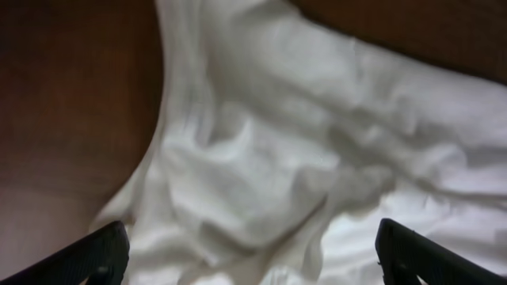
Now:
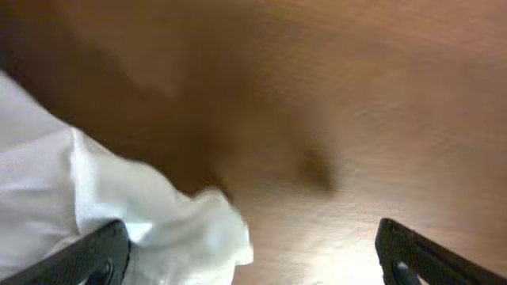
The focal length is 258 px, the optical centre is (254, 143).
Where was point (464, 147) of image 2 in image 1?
out of view
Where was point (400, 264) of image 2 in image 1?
on the gripper
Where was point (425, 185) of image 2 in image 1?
out of view
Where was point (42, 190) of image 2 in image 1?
out of view
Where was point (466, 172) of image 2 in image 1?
out of view
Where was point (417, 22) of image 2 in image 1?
out of view
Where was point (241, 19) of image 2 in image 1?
out of view
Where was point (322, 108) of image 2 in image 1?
out of view
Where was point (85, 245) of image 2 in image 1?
on the gripper
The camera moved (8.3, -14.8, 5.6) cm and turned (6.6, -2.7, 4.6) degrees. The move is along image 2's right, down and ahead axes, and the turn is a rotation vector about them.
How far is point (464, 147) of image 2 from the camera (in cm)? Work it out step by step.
Same point in image 1: out of view, so can't triangulate
Estimated depth ≈ 13.1 cm
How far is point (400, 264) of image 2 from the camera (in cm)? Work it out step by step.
Same point in image 1: it moves with the camera, so can't triangulate
Estimated depth ≈ 8.2 cm
